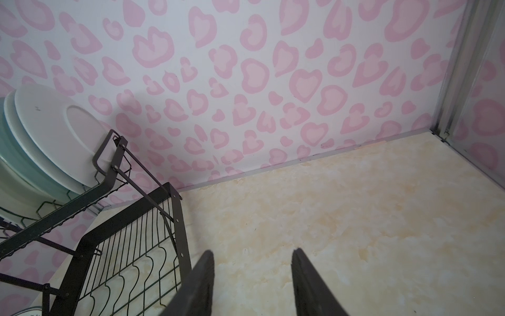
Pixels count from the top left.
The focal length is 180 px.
### Determine the left-right offset of the plate at (67, 133) from the fingertips. In inches, please. Tell me briefly.
Should be 11.1 inches left.

### fingertips to the plate at (67, 133), forward component along the tool axis only? In inches, please. Tell me briefly.
About 7.5 inches.

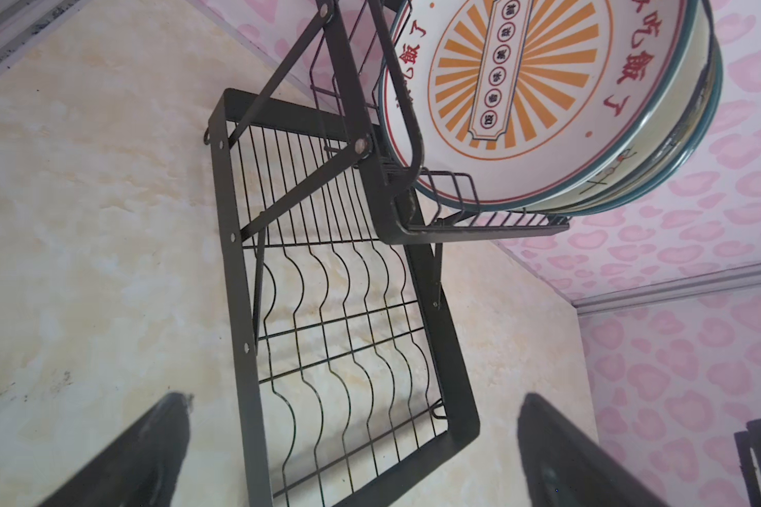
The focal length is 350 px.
### Determine the left-right offset of the dish rack at (357, 403) from the fingertips. In inches, please. Tell me briefly.
Should be 0.3 inches right.

### fingertips to the dish rack at (357, 403), forward component along the tool axis only? In inches, please. Tell me briefly.
About 8.2 inches.

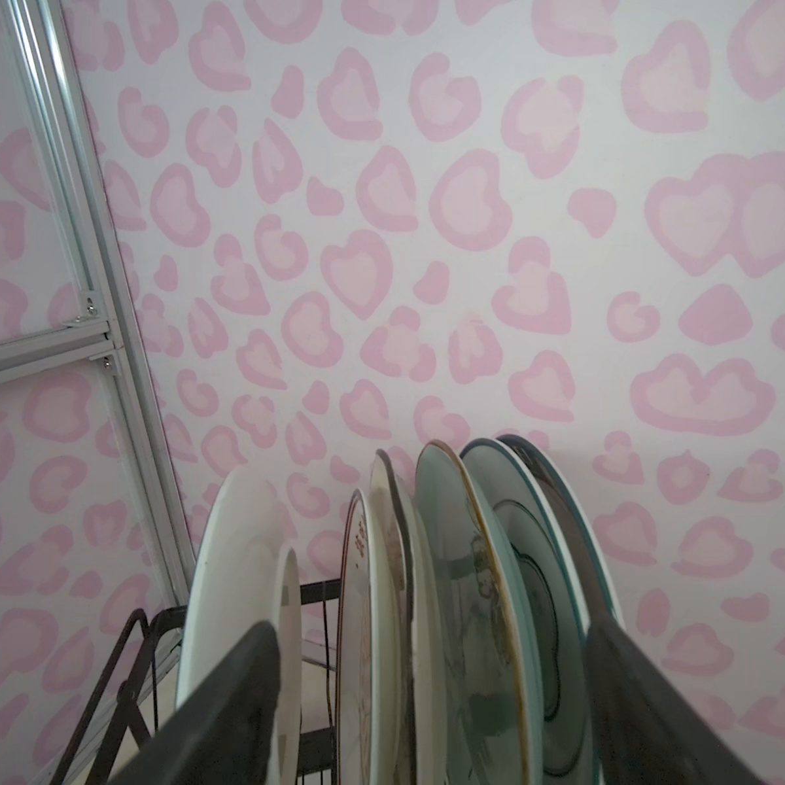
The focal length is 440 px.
### Determine the left-right offset of the plate at (245, 584) from the fingertips. In inches, please. Tell me briefly.
Should be 3.0 inches left.

### fingertips to the plate at (245, 584), forward component along the tool axis only? In inches, please. Tell me briefly.
About 2.7 inches.

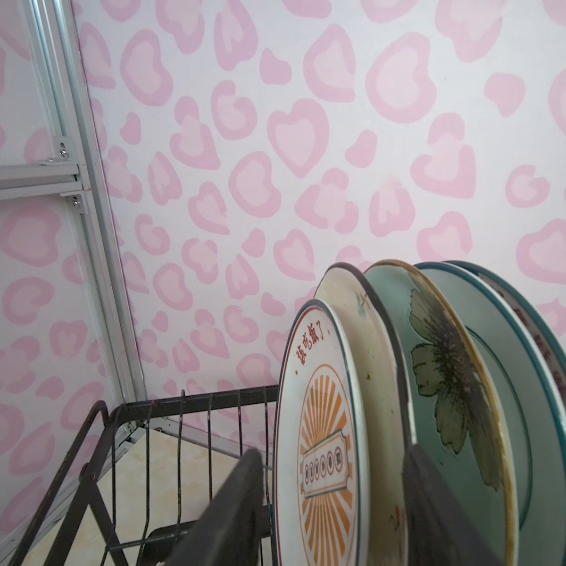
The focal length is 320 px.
### fingertips to the plate at (319, 437), forward component along the tool axis only? In inches, please. Tell me briefly.
About 2.2 inches.

